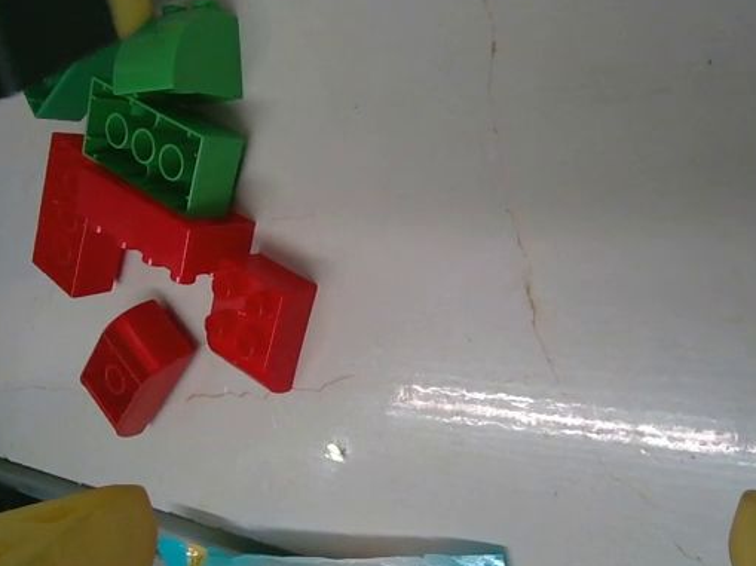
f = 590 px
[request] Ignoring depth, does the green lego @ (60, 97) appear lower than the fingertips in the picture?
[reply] Nope
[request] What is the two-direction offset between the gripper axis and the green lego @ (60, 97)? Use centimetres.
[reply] 15.4 centimetres left, 4.4 centimetres up
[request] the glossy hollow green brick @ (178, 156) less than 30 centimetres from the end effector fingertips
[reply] Yep
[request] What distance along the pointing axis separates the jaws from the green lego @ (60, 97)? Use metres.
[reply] ~0.175 metres
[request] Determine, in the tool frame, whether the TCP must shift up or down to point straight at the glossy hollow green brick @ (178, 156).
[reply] Up
